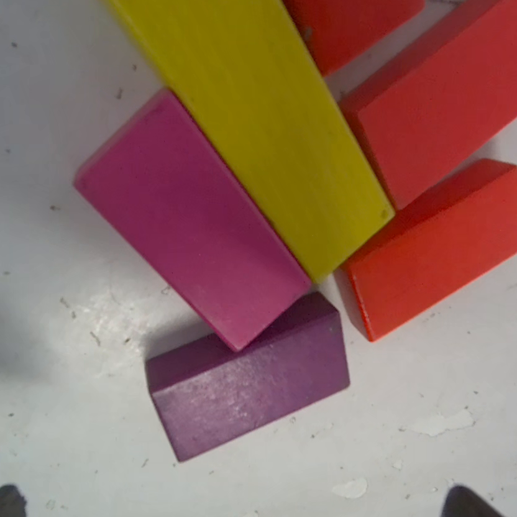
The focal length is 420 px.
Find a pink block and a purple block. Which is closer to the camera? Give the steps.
Pink block: pixel (158, 183), depth: about 9.3 cm
Purple block: pixel (220, 393), depth: about 12.1 cm
Comparison: 9.3 < 12.1
Closer to the camera: pink block
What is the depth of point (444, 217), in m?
0.12
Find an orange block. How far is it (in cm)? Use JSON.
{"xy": [457, 233], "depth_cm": 12.4}
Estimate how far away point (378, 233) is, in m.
0.12
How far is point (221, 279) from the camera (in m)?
0.11
